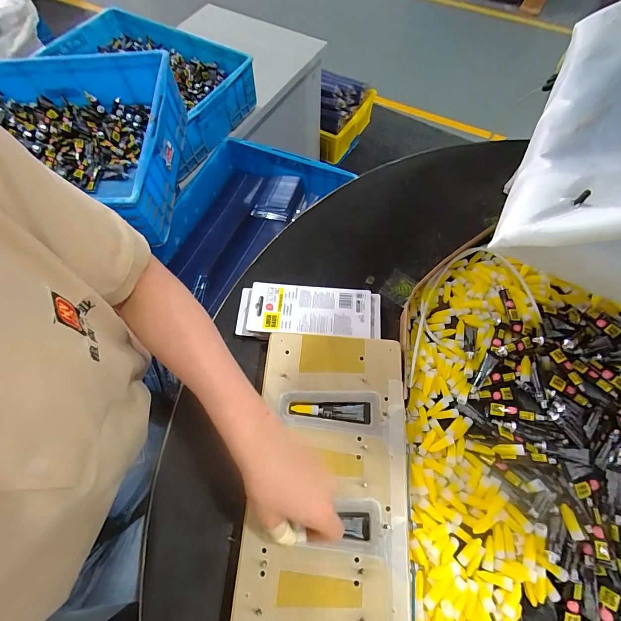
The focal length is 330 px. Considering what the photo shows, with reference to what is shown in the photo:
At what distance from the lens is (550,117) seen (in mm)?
375

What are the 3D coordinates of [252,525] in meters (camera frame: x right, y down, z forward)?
(-0.058, 0.212, 0.322)

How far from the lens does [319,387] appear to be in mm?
382

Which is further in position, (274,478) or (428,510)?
(428,510)

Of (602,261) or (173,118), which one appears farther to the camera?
(173,118)

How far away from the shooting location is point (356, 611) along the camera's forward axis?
29.8 centimetres

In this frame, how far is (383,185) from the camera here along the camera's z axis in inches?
21.19

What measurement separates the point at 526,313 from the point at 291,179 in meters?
0.602

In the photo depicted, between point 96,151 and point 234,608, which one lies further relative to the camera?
point 96,151

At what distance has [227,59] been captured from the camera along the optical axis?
80.5cm

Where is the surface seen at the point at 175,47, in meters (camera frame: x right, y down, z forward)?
(-0.358, -0.697, 0.863)

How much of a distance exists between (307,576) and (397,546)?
0.091 meters

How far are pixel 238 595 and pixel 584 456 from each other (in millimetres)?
390

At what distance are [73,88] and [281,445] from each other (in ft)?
2.644

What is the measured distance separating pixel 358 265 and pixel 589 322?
0.320 m

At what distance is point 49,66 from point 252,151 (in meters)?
0.404

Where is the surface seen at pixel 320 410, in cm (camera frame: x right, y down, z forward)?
(1.2, 11.4, 37.2)

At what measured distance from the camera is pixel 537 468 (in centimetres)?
36.4

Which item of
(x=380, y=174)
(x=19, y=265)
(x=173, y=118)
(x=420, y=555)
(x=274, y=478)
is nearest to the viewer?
(x=19, y=265)

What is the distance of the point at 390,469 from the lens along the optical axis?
34.7cm

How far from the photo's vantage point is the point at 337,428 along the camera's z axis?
0.363 metres

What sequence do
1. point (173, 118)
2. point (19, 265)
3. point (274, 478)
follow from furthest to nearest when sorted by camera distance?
point (173, 118) → point (274, 478) → point (19, 265)

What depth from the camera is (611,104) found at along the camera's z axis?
1.165 ft
